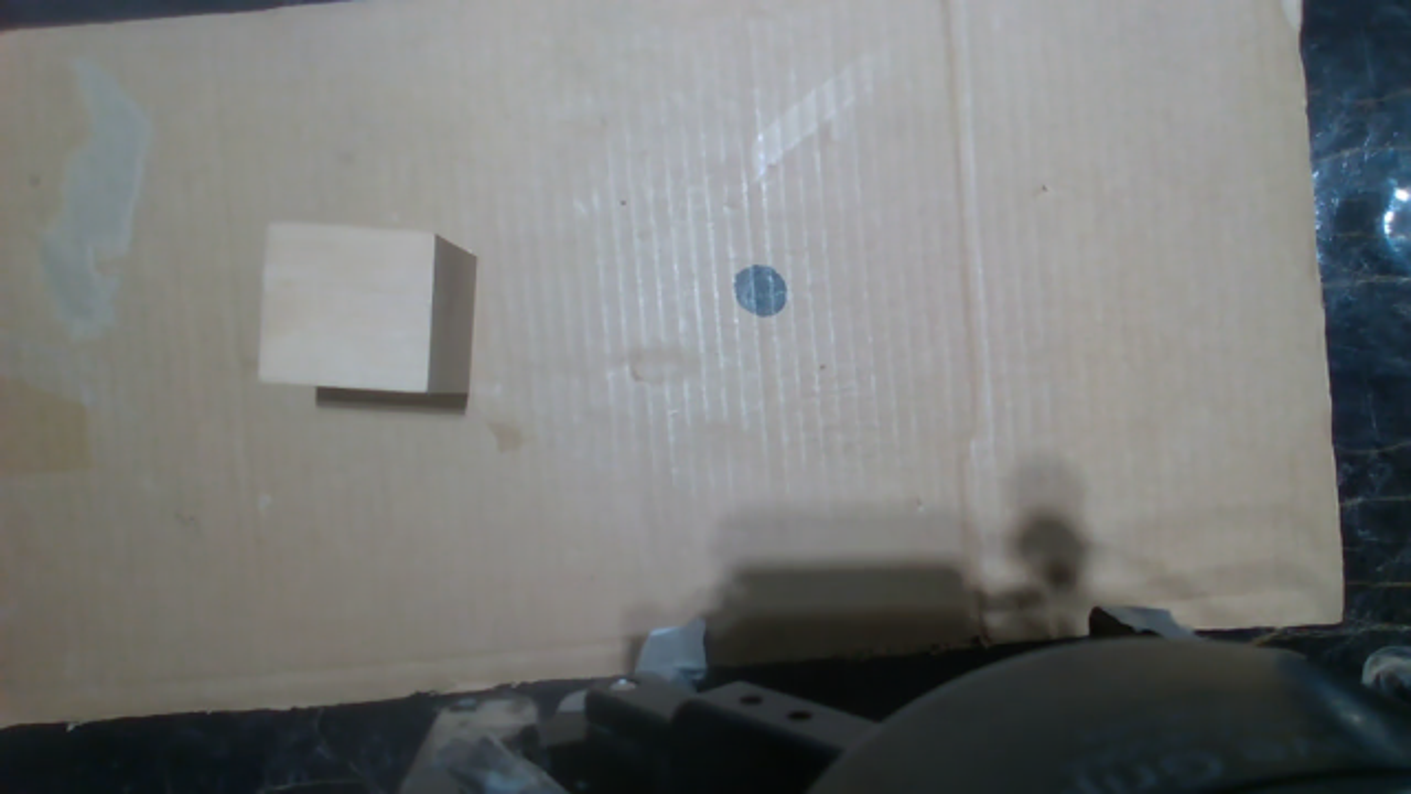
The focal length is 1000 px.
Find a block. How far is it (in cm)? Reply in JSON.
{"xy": [369, 287], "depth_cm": 35.5}
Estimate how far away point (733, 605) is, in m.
0.418
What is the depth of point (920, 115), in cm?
41.3
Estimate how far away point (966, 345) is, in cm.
41.5
